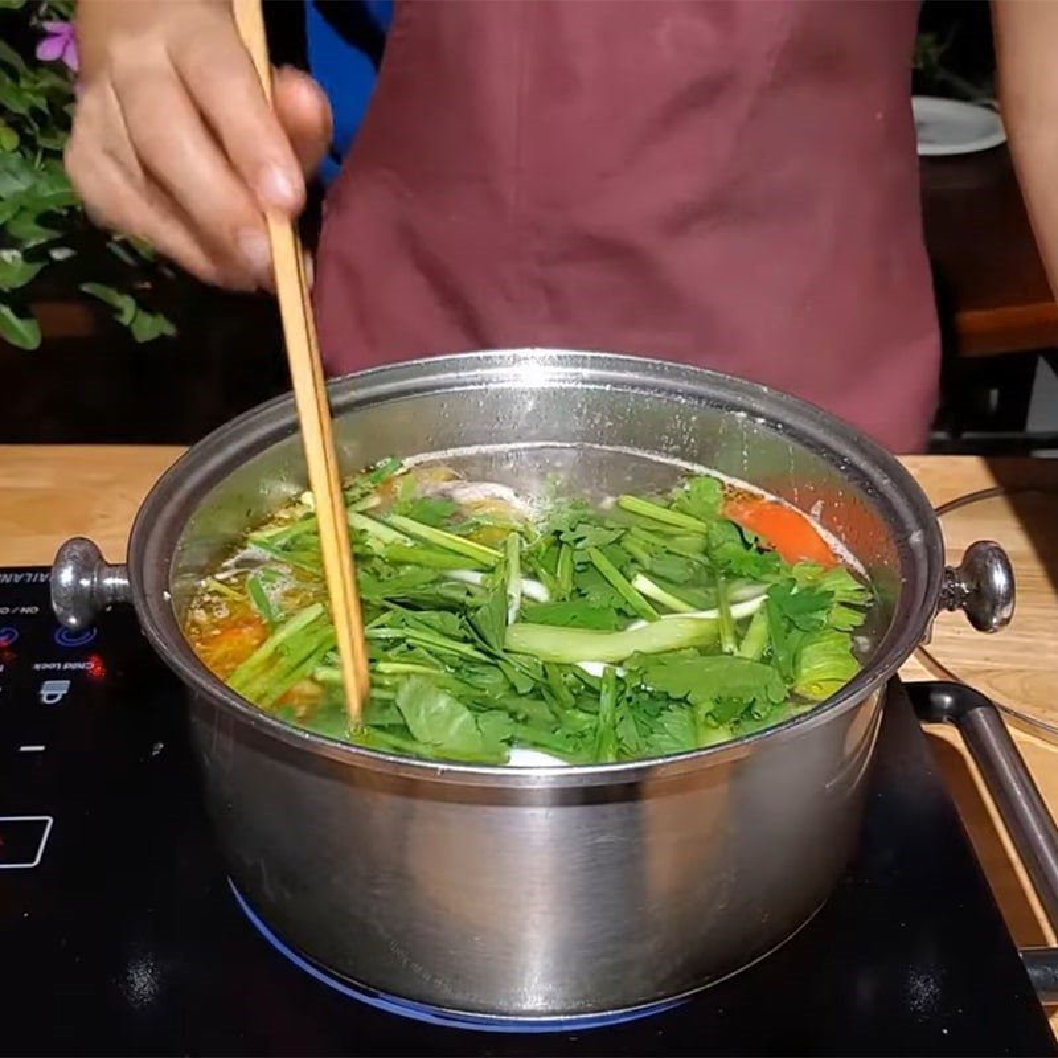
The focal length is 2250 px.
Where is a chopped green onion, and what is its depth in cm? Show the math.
Location: (610, 642)
Edges: (504, 644), (716, 634)
Size in the image = √((716 − 504)² + (644 − 634)²) = 212 px
Real size ≈ 6.9 cm
Depth = focal length × real size ÷ size in the image = 2250 × 6.9 ÷ 212 = 73.2 cm
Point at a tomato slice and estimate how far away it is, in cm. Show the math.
Location: (780, 529)
Edges: (725, 500), (836, 561)
Size in the image = √((836 − 725)² + (561 − 500)²) = 127 px
Real size ≈ 4.6 cm
Depth = focal length × real size ÷ size in the image = 2250 × 4.6 ÷ 127 = 81.5 cm
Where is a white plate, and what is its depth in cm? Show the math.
Location: (955, 126)
Edges: (915, 119), (1005, 135)
Size in the image = √((1005 − 915)² + (135 − 119)²) = 91 px
Real size ≈ 6.7 cm
Depth = focal length × real size ÷ size in the image = 2250 × 6.7 ÷ 91 = 165.7 cm
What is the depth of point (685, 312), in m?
1.059
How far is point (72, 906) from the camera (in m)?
0.740
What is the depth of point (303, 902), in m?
0.686
